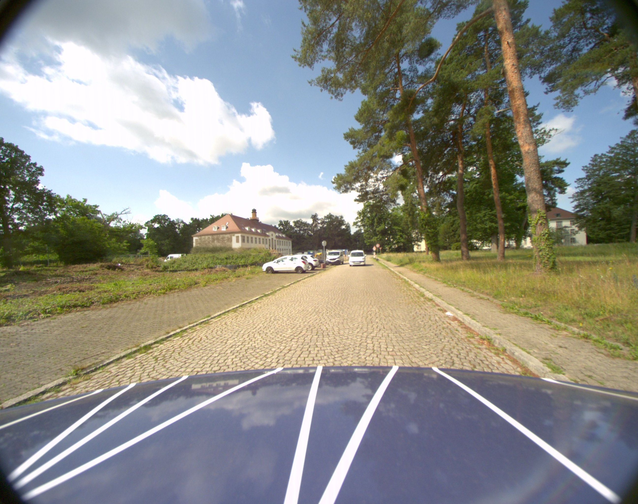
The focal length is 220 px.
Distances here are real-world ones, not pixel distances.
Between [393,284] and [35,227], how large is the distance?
2503 inches

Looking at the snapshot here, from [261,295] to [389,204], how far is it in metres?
16.7

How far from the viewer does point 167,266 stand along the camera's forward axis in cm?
3064

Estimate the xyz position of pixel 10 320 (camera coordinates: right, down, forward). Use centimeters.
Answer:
(-815, 172, 589)

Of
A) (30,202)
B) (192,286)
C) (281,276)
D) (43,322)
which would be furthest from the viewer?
(30,202)

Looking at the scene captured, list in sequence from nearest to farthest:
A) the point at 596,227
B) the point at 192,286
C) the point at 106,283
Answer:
the point at 192,286 → the point at 106,283 → the point at 596,227

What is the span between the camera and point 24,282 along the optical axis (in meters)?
18.6

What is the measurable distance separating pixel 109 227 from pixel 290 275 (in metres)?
61.9

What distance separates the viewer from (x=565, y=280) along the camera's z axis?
294 inches

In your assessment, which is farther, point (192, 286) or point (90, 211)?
point (90, 211)

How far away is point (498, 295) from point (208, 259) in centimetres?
3116

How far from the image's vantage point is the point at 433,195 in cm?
2467

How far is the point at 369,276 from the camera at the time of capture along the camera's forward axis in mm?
14342

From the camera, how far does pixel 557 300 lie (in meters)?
5.00

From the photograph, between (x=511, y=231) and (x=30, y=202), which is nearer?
(x=30, y=202)

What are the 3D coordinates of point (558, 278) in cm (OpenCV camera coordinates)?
(805, 83, 756)

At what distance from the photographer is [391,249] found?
6713cm

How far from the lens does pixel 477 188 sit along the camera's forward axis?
44339 millimetres

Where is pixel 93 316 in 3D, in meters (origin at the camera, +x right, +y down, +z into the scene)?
(-6.76, 1.85, 6.67)

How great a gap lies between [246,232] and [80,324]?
236ft

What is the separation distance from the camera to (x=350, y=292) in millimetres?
9067

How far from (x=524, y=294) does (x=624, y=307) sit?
1.78 m

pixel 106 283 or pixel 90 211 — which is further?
pixel 90 211
